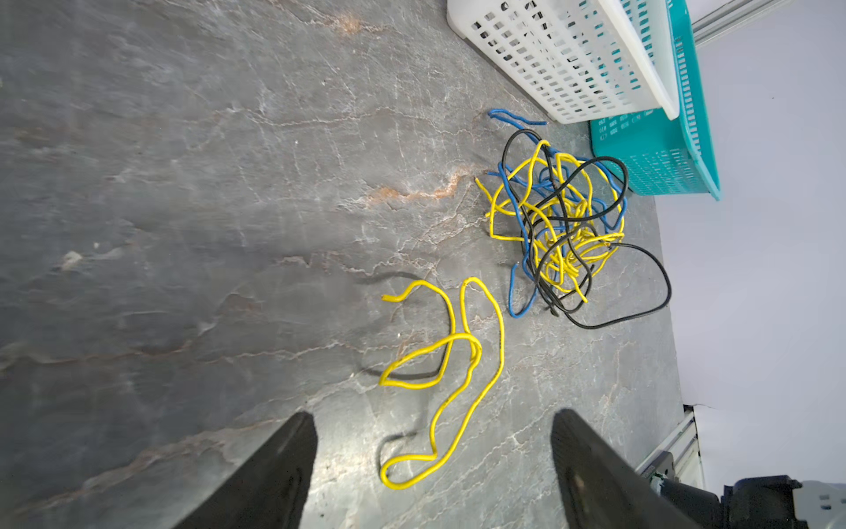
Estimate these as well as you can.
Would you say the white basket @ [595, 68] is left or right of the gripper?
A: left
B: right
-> B
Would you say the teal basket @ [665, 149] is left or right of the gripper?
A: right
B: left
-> A
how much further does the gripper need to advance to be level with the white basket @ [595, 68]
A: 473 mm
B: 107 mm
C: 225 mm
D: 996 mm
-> C
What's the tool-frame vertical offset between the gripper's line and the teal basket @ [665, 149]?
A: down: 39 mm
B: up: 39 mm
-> B
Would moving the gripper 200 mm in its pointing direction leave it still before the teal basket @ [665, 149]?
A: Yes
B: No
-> A
